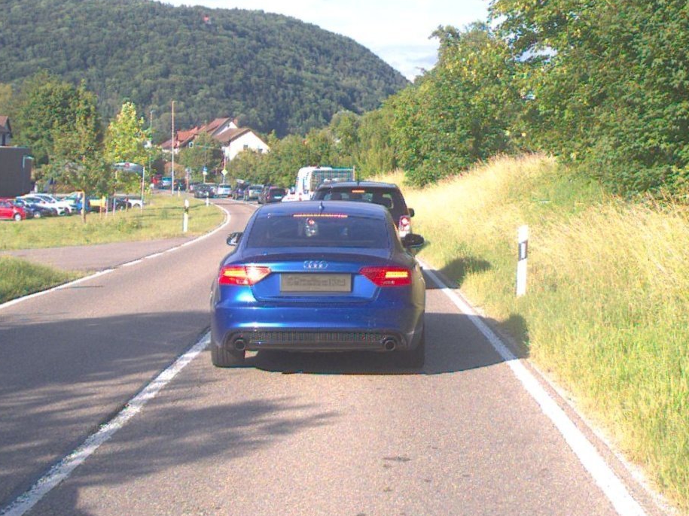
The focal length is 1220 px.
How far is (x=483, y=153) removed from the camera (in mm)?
63651

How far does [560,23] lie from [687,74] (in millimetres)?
10370

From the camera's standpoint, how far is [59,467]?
6.71 m

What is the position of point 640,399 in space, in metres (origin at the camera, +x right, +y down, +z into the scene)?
(1.92, 0.88, 7.84)

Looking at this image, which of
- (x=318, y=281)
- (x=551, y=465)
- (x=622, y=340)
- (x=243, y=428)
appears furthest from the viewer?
(x=622, y=340)

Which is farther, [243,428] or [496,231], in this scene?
[496,231]

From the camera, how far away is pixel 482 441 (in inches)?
295

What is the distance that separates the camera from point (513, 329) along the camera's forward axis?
535 inches

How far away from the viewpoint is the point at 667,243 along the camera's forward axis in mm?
15264

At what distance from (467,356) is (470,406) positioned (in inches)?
104

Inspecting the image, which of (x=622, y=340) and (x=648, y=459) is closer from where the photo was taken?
(x=648, y=459)

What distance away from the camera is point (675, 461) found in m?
6.67

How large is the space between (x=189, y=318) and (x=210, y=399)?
5.63m

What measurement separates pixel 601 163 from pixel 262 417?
799 inches

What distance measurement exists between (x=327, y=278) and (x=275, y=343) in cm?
63

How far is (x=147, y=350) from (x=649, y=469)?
237 inches

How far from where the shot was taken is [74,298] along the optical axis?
17.0 metres

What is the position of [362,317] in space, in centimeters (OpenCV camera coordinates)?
(15, 44, 954)

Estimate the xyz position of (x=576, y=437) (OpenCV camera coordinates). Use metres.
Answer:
(1.46, 1.07, 7.61)

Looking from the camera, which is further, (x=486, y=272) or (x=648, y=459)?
(x=486, y=272)

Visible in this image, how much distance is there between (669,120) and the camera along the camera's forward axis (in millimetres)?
23207

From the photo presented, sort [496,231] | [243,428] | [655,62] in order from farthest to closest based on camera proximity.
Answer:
[496,231] > [655,62] > [243,428]

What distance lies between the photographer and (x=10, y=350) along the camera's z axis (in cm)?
1155
